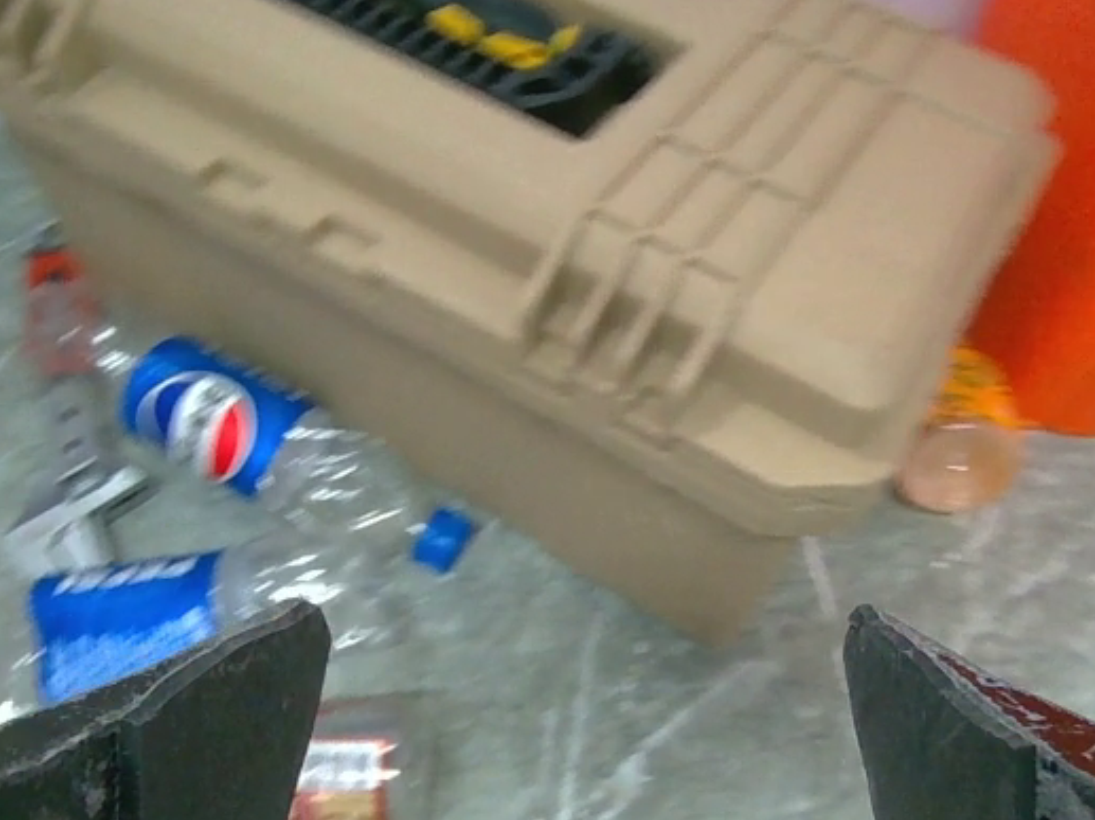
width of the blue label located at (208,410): 5.3 centimeters
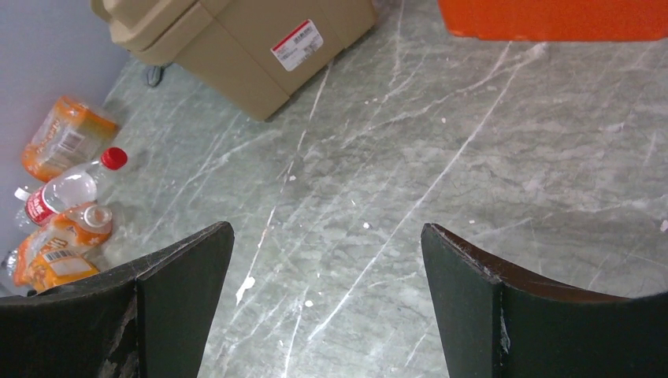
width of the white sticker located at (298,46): 3.5 centimeters
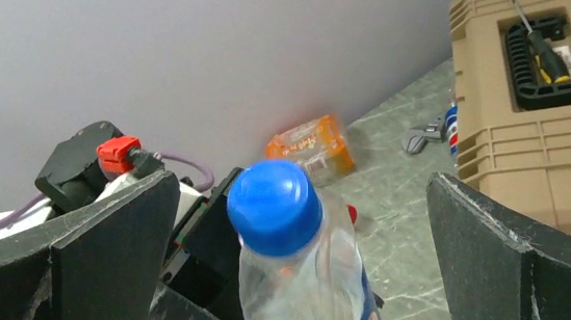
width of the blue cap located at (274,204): 2.9 centimeters
